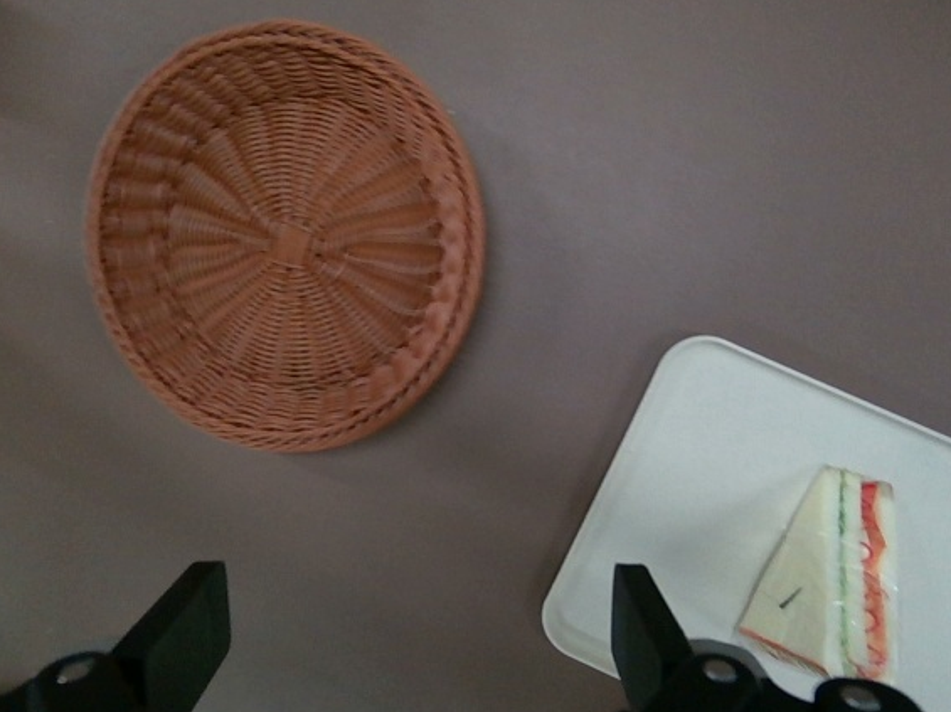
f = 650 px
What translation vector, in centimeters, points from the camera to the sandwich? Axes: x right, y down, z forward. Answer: (22.7, 13.7, 41.8)
